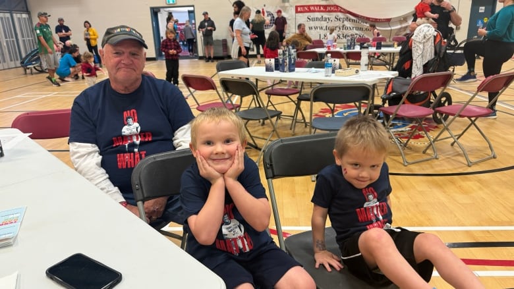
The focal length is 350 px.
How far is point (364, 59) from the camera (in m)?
4.852
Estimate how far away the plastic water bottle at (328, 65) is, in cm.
418.0
